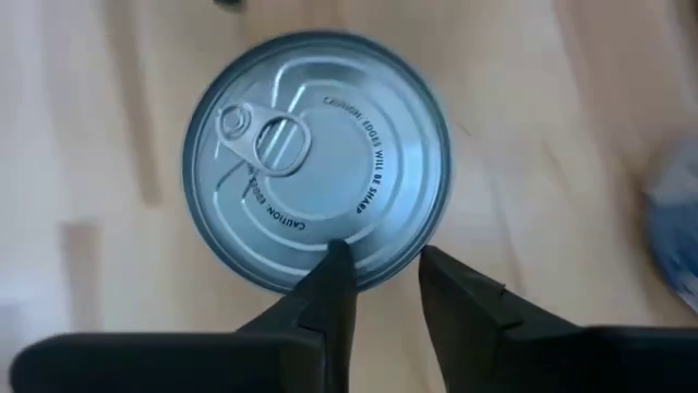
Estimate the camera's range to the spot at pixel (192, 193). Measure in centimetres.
11.7 centimetres
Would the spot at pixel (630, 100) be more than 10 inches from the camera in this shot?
no
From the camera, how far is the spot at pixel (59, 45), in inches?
5.9 inches
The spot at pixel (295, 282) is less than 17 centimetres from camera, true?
yes
